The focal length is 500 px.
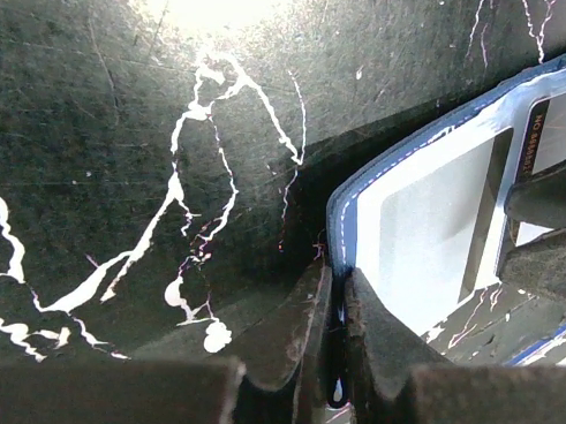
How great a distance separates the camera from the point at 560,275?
136 millimetres

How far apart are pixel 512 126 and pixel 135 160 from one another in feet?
0.37

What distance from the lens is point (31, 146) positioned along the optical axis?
97 millimetres

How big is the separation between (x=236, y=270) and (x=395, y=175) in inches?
2.01

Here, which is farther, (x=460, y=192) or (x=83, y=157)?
(x=460, y=192)

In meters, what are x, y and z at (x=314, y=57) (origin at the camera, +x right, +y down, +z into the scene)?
(0.007, -0.036, 0.114)

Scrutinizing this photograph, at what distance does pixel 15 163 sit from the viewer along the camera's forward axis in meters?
0.10

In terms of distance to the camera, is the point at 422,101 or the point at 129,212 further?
the point at 422,101

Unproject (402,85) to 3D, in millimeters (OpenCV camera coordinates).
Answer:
(33, -34, 131)

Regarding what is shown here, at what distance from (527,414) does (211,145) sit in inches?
3.73

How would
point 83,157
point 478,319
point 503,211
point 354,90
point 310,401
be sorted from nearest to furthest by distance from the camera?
point 310,401, point 83,157, point 354,90, point 503,211, point 478,319

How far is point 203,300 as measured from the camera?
14.1cm

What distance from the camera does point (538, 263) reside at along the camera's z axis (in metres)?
0.14

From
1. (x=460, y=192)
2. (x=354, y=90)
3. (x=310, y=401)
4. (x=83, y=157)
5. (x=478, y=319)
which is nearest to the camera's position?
(x=310, y=401)

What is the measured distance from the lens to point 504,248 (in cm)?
19.4

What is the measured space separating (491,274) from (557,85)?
0.280 feet

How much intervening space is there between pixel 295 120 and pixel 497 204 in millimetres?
92

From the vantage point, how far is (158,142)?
10.8 cm

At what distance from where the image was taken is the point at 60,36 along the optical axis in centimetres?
8.9

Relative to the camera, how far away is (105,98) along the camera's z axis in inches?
3.88

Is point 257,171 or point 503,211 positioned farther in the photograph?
point 503,211

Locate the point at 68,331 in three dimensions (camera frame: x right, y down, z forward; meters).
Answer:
(-0.051, 0.029, 0.126)

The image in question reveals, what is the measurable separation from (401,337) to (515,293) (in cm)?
19.3
